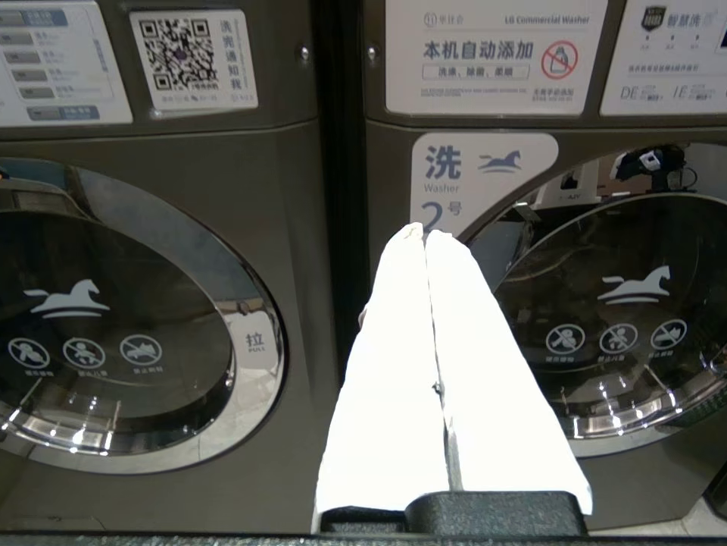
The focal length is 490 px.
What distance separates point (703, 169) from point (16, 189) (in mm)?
740

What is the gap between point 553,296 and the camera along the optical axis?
25.43 inches

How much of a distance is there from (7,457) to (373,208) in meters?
0.738

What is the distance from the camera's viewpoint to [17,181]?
1.741ft

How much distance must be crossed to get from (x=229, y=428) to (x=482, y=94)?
23.50 inches

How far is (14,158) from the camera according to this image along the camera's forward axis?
511mm

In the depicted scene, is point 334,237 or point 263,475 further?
point 263,475

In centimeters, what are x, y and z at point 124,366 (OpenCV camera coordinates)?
(-33.4, 13.1, 70.6)

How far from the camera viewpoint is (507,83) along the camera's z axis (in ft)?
1.543

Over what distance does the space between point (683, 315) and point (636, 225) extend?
0.608 feet

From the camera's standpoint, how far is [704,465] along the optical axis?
893 mm

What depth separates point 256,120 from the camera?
0.504 metres

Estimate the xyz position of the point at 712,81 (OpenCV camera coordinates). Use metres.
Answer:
(0.334, -0.183, 0.465)

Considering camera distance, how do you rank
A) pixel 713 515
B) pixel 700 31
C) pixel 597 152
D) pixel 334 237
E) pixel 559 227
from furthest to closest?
pixel 713 515
pixel 334 237
pixel 559 227
pixel 597 152
pixel 700 31

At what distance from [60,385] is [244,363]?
272mm

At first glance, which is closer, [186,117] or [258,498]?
[186,117]

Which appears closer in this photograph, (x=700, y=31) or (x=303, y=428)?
(x=700, y=31)

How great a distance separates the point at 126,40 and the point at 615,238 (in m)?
0.560

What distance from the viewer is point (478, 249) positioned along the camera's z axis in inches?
23.10

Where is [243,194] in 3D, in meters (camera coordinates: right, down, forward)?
(-0.131, -0.086, 0.551)

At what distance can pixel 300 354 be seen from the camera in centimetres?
70.9

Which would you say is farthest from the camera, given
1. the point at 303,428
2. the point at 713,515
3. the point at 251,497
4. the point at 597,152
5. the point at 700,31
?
the point at 713,515

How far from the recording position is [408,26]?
0.448 metres
